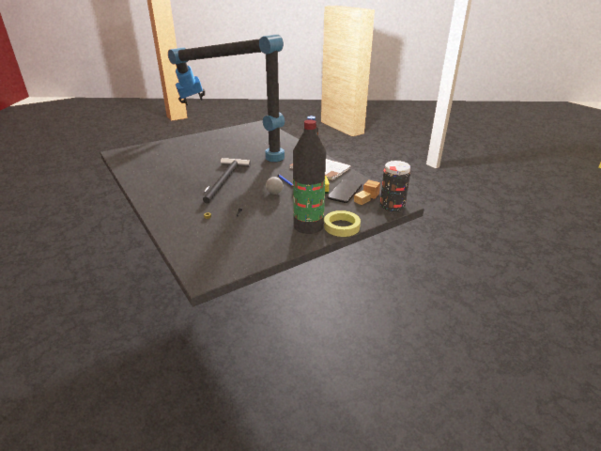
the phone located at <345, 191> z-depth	1.38 m
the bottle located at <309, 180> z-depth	1.09 m
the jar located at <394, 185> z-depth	1.23 m
